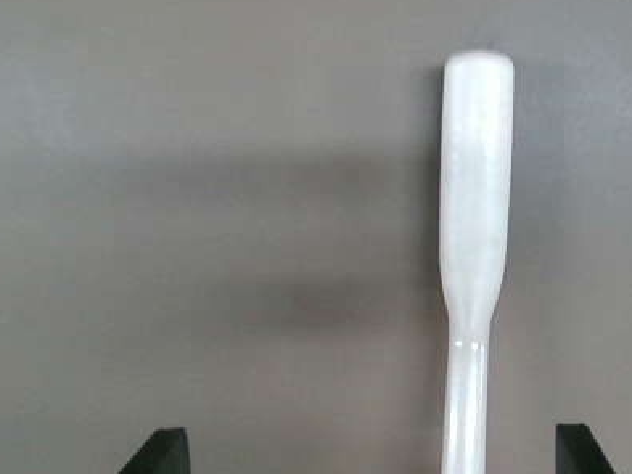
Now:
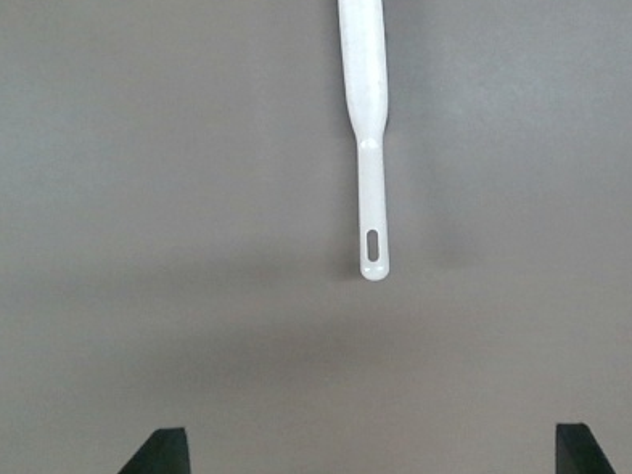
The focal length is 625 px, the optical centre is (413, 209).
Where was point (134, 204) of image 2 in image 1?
[119, 350]
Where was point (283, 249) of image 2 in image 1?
[323, 437]
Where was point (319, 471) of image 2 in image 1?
out of view
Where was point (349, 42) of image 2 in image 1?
[455, 169]
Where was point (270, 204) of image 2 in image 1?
[311, 373]
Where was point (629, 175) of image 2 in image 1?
out of view
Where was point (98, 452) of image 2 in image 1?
out of view
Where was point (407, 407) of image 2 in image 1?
out of view
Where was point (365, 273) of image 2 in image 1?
out of view
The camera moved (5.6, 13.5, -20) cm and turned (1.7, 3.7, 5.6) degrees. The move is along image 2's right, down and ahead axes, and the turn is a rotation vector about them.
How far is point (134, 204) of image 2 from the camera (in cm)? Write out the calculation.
Match in image 1: (119, 350)
Lens distortion: small
With the camera's turn undone = (119, 350) rotated by (-1.7, -3.7, -5.6) degrees = (82, 406)
Disparity in y = 406 - 204 = 202 px
Pixels from centre = 406 - 209 = 197 px
Depth = (focal length * move down - pixels from centre * move ahead) / disparity = (625 * 13.5 - 197 * (-20)) / 202 = (8437.5 - (-3940)) / 202 = 12377.5 / 202 = 61.3 cm
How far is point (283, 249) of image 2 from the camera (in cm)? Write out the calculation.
Match in image 1: (323, 437)
Lens distortion: small
With the camera's turn undone = (323, 437) rotated by (-1.7, -3.7, -5.6) degrees = (304, 471)
Disparity in y = 471 - 249 = 222 px
Pixels from centre = 471 - 209 = 262 px
Depth = (focal length * move down - pixels from centre * move ahead) / disparity = (625 * 13.5 - 262 * (-20)) / 222 = (8437.5 - (-5240)) / 222 = 13677.5 / 222 = 61.6 cm
